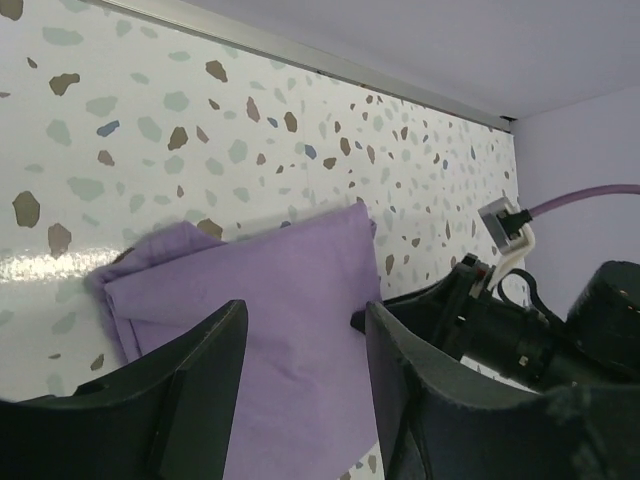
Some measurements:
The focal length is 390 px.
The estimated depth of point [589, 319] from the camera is 10 inches.
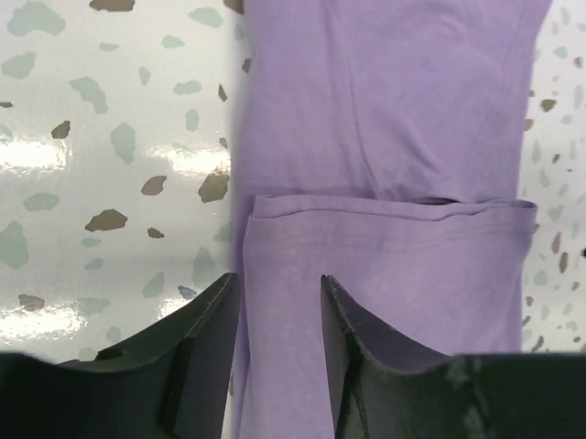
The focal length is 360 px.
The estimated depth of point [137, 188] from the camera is 7 inches.
